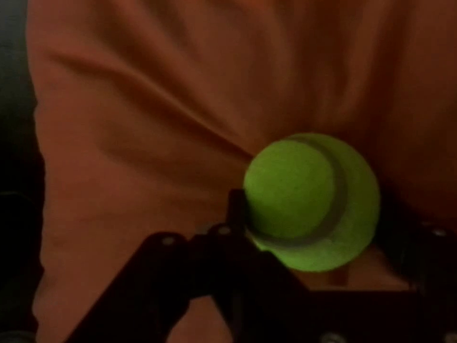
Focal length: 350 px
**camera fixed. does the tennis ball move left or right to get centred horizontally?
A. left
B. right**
A. left

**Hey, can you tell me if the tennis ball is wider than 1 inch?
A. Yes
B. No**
A. Yes

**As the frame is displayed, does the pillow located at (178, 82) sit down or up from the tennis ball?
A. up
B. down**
A. up

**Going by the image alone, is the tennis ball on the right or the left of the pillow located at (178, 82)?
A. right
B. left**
A. right

